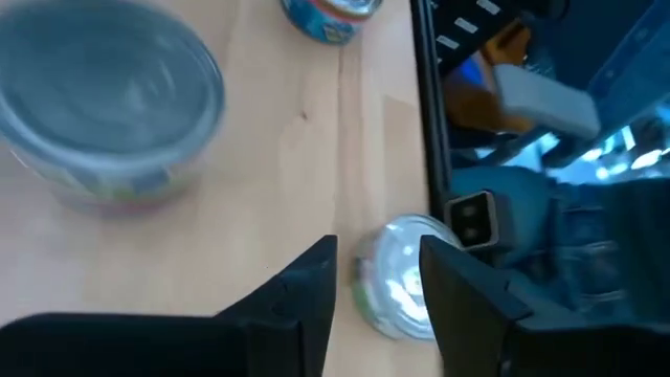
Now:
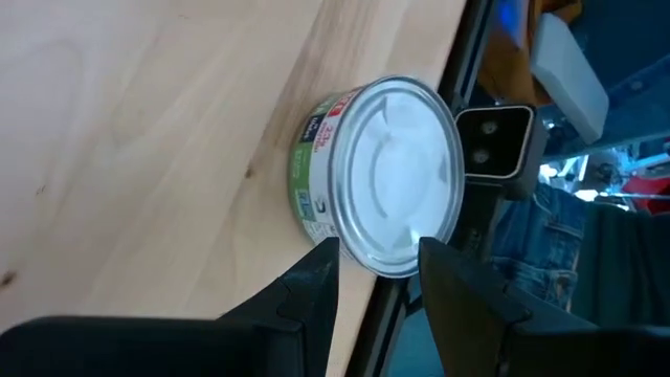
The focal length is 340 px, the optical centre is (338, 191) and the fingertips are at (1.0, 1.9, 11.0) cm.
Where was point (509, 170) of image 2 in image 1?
[488, 239]
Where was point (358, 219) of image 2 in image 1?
[403, 310]
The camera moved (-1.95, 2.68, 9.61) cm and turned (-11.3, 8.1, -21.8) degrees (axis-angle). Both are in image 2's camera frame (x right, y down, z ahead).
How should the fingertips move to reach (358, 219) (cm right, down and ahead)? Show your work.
In image 1: (403, 310)
Lens distortion: small
With the camera's turn undone = (403, 310) rotated by (11.3, -8.1, 21.8) degrees = (320, 245)
Shift in x = 320 - 358 = -38 px
Pixels from centre = 320 - 338 = -18 px
Depth = (focal length * move right - pixels from centre * move ahead) / shift = (340 * (-1.95) - (-18) * 9.61) / (-38) = (-663 - (-172.98)) / (-38) = -490.02 / (-38) = 12.9 cm
Right of the camera = (x - centre x) * depth / focal length = (358 - 338) * 12.9 / 340 = 0.8 cm
Down from the camera = (y - centre y) * depth / focal length = (219 - 191) * 12.9 / 340 = 1.1 cm
Offset = (right, down, depth) - fingertips = (0.8, 1.1, 12.9) - (1.0, 1.9, 11.0) = (-0.2, -0.8, 1.9) cm
Between the fingers? no
